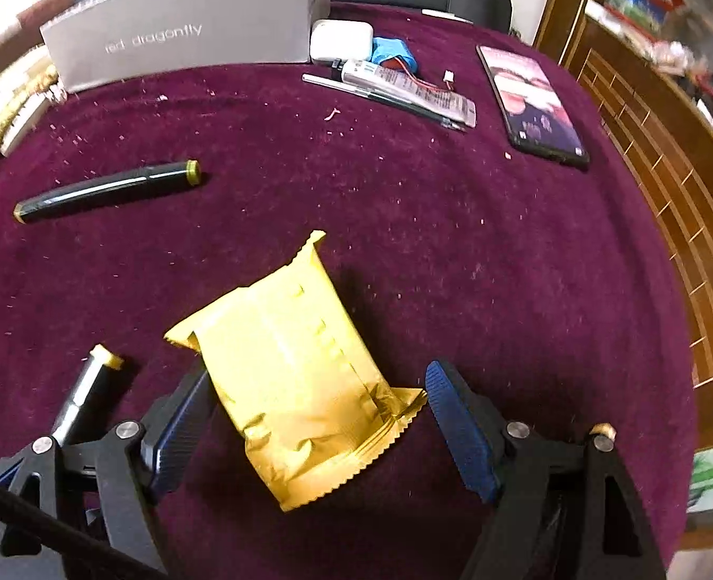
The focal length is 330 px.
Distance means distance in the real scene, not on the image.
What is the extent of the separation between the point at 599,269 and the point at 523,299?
0.247 ft

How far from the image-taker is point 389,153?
188mm

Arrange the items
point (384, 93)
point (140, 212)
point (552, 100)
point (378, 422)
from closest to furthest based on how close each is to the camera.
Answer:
point (378, 422)
point (140, 212)
point (384, 93)
point (552, 100)

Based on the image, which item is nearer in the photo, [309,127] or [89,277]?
[89,277]

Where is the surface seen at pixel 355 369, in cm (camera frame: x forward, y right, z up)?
(10.4, 0.0, -2.6)

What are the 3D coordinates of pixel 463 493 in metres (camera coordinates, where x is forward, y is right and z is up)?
(0.113, 0.047, -0.085)

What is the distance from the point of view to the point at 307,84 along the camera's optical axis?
0.21m

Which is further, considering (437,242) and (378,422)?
(437,242)

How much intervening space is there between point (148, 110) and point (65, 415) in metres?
0.23

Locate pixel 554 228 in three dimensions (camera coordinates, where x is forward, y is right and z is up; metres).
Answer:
(0.179, 0.127, 0.037)

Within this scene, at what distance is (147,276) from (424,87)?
0.745 feet

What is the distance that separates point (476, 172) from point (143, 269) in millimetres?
202

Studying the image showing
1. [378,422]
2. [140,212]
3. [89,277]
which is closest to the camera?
[378,422]

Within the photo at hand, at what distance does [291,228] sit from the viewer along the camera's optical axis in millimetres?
158

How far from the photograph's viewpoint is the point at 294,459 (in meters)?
0.09

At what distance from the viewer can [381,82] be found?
0.668 feet

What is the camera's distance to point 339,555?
0.320 feet

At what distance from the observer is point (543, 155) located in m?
0.20

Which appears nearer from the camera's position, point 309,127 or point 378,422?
point 378,422

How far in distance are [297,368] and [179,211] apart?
0.12m

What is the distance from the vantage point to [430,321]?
0.14 meters

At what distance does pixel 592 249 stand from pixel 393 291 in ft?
0.48

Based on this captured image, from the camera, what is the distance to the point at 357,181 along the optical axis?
17.6 centimetres
